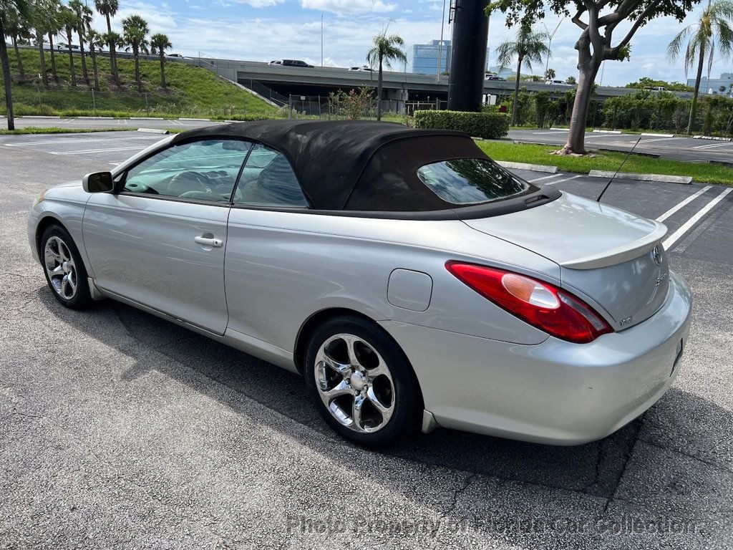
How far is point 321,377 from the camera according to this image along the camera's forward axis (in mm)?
2879

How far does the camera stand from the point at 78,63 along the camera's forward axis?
63.5 metres

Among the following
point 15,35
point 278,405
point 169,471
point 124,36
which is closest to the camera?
point 169,471

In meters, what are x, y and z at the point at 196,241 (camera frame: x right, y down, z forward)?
(-0.98, -0.19, 3.31)

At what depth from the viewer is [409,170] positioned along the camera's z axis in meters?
2.90

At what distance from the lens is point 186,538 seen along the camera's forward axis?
2.21 metres

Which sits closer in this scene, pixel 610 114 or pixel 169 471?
pixel 169 471

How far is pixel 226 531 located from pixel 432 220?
5.07 ft

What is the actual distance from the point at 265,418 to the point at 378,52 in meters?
44.2

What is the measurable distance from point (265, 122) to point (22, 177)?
9.76m

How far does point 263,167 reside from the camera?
3229 millimetres

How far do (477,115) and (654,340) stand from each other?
71.4 ft

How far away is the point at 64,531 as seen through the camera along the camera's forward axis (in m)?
2.24

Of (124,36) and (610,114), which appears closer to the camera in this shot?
(610,114)

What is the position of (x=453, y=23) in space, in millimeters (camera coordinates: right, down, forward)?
(3371, -9753, 22188)

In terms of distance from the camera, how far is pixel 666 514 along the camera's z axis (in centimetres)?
235

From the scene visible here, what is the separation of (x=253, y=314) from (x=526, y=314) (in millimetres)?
1525

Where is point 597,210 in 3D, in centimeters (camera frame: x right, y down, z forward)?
(125, -35, 311)

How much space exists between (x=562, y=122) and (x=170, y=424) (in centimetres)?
5216

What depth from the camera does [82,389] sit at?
333cm

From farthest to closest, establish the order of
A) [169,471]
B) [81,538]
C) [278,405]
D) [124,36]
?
[124,36] → [278,405] → [169,471] → [81,538]

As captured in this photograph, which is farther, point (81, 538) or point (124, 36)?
point (124, 36)

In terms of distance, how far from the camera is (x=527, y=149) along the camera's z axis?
18312mm
